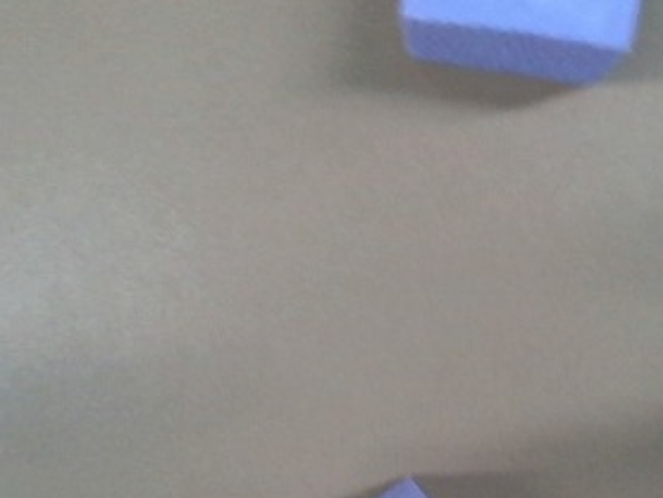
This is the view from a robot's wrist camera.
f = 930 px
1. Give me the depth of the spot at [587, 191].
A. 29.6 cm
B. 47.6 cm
A. 29.6 cm
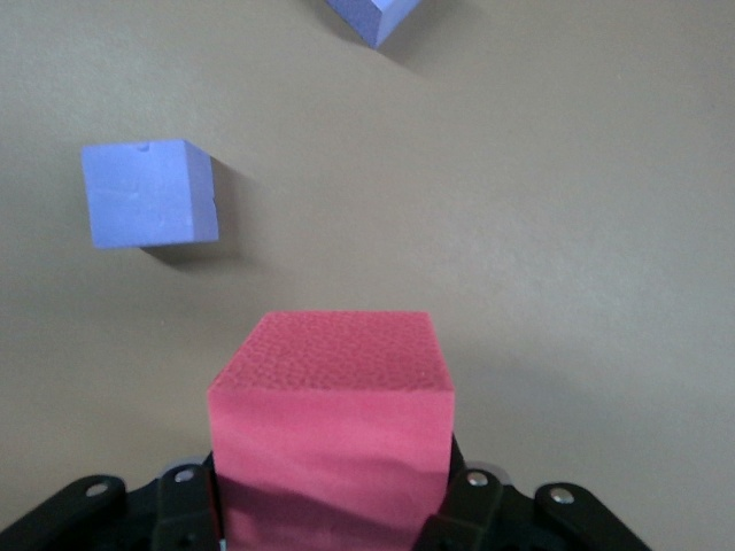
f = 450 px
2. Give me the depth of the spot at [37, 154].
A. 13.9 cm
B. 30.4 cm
B. 30.4 cm
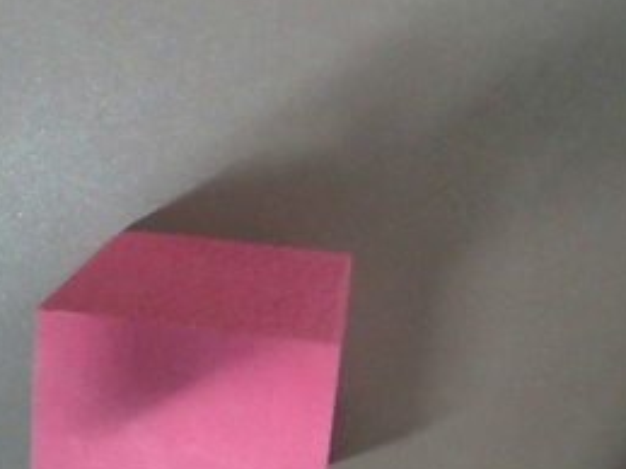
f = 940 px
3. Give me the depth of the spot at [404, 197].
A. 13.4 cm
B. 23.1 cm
B. 23.1 cm
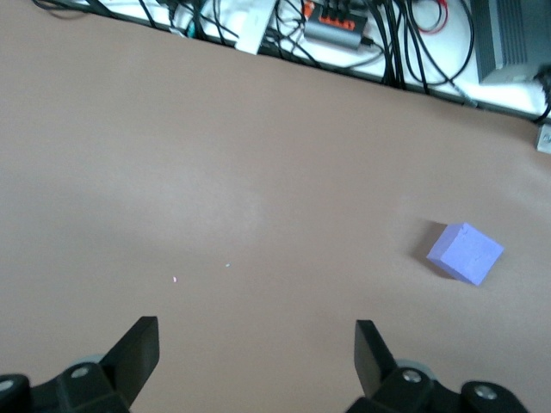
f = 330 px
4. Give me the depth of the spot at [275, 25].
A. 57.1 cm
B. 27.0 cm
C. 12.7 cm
A. 57.1 cm
